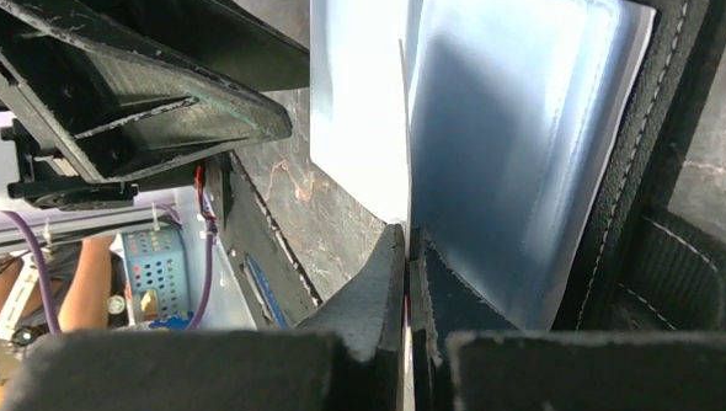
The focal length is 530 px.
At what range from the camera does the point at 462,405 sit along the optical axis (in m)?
0.033

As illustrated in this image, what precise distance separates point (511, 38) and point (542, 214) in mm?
39

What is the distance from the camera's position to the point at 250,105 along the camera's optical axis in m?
0.198

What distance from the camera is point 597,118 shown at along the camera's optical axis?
95mm

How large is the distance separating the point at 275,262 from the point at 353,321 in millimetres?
298

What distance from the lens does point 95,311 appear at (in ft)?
4.533

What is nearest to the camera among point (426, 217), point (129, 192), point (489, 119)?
point (489, 119)

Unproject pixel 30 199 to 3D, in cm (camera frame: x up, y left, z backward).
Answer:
(0.5, 26.5, -45.2)

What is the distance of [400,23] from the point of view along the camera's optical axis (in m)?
0.150

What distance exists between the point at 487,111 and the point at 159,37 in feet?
0.558

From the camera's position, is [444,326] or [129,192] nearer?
[444,326]

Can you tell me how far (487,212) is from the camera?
0.128 m

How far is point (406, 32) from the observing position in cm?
14.8

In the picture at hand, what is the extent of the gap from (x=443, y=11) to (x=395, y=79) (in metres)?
0.030

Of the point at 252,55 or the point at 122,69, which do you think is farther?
the point at 252,55

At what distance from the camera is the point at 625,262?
0.102m

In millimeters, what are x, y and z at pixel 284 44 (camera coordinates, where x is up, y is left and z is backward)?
(68, 33, -225)
